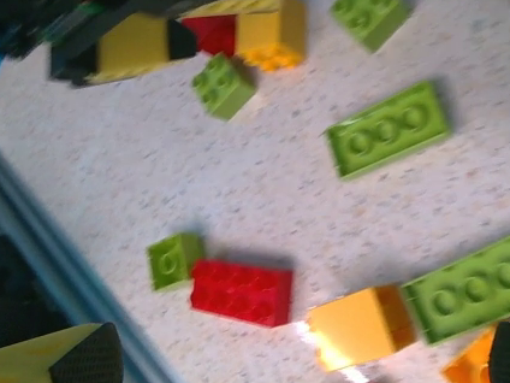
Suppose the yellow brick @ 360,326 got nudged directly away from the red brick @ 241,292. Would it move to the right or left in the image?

Right.

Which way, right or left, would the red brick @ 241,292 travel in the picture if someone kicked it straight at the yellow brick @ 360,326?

Right.

